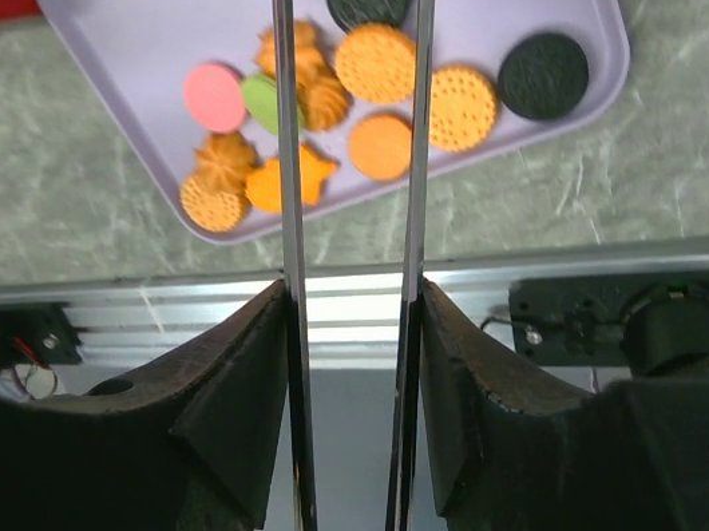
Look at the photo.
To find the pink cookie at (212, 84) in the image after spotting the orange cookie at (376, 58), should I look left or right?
Left
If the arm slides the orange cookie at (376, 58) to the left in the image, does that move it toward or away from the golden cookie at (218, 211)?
Toward
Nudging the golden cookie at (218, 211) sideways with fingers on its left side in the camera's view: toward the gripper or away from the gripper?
Toward the gripper
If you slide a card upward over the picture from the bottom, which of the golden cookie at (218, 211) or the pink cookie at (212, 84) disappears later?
The pink cookie
